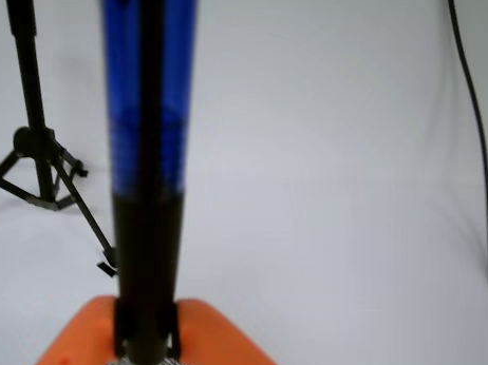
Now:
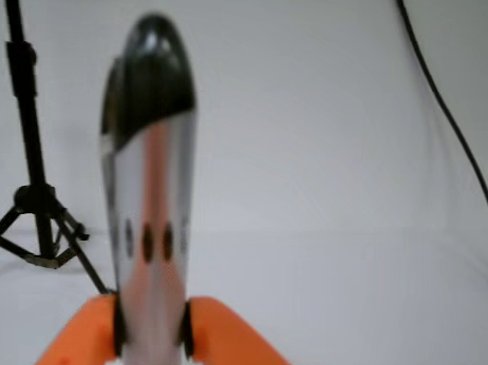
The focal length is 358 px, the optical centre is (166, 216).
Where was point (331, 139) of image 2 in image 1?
[344, 88]
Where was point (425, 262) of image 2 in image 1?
[412, 219]
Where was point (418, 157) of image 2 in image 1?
[429, 112]
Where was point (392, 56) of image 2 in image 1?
[425, 0]
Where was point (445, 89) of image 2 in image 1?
[472, 42]
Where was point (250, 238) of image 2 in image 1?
[248, 184]
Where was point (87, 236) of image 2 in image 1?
[85, 173]
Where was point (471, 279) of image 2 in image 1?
[452, 239]
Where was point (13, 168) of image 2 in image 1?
[8, 99]
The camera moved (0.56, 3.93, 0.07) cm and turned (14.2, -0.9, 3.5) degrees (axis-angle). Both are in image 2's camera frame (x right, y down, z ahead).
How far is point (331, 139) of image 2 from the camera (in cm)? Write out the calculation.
In image 1: (344, 88)
Lens distortion: small
Corrected for the turn = (344, 88) rotated by (-14.2, 0.9, -3.5) degrees = (335, 171)
Shift in y = 171 - 139 = 32 px
Pixels from centre = 171 - 216 = -45 px
Depth = (focal length * move down - pixels from centre * move ahead) / shift = (358 * 3.93 - (-45) * 0.07) / 32 = (1406.94 - (-3.15)) / 32 = 1410.09 / 32 = 44.1 cm
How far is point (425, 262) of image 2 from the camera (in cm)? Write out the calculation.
In image 1: (412, 219)
Lens distortion: small
Corrected for the turn = (412, 219) rotated by (-14.2, 0.9, -3.5) degrees = (430, 294)
Shift in y = 294 - 262 = 32 px
Pixels from centre = 294 - 216 = 78 px
Depth = (focal length * move down - pixels from centre * move ahead) / shift = (358 * 3.93 - 78 * 0.07) / 32 = (1406.94 - 5.46) / 32 = 1401.48 / 32 = 43.8 cm
